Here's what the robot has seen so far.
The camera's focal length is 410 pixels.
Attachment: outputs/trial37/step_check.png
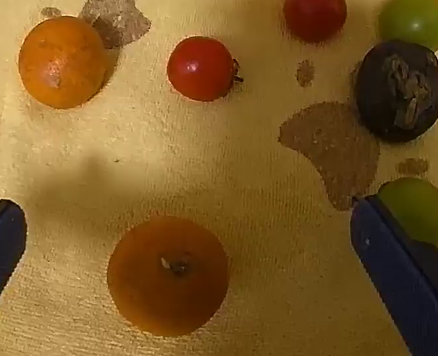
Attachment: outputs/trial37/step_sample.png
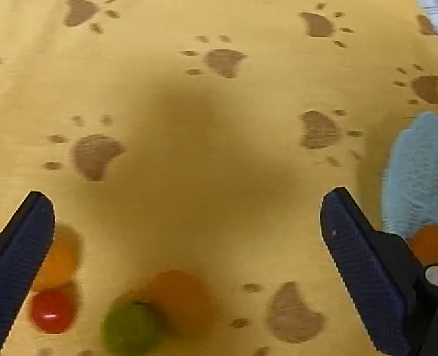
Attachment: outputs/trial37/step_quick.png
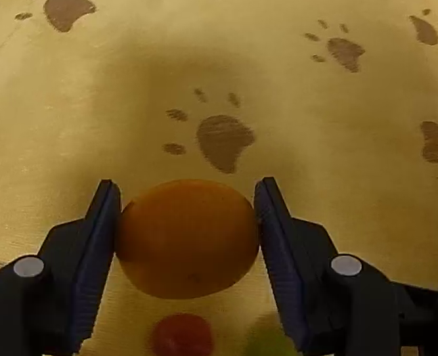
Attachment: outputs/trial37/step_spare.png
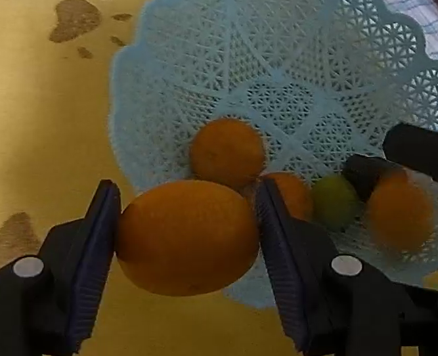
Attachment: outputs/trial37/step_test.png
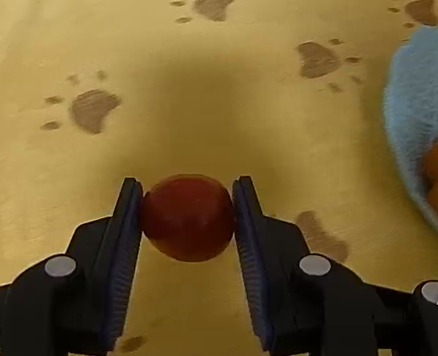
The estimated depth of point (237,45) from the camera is 33.6 cm.
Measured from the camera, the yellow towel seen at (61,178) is 25.6 cm away.
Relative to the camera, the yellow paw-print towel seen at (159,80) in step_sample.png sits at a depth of 35.1 cm.
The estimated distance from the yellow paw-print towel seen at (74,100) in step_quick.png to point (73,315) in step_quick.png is 18.8 cm.
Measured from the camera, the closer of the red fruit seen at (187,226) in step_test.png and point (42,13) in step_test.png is the red fruit seen at (187,226) in step_test.png.
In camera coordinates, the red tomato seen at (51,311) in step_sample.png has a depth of 21.1 cm.
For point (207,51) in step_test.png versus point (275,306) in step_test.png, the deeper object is point (207,51) in step_test.png.
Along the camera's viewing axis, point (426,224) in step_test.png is 25.4 cm out.
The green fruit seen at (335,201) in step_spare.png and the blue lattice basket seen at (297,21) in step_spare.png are 12.5 cm apart.
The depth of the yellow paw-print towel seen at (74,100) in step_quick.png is 23.5 cm.
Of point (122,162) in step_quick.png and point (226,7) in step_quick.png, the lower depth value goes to point (122,162) in step_quick.png.
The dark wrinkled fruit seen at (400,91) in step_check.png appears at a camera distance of 13.8 cm.
